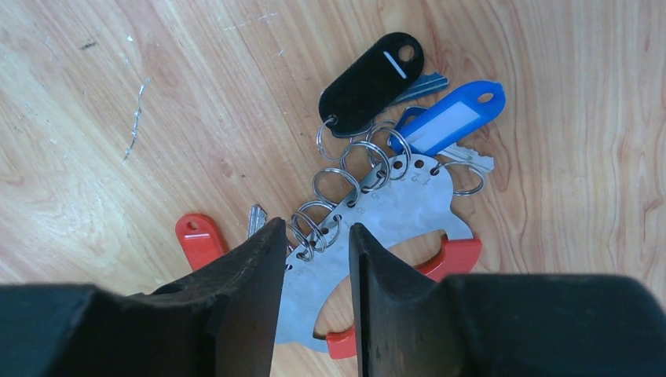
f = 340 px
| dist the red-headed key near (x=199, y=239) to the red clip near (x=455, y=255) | 0.133 meters |
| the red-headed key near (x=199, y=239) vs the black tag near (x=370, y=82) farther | the red-headed key |
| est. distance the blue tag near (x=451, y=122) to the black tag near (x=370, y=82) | 0.036 meters |
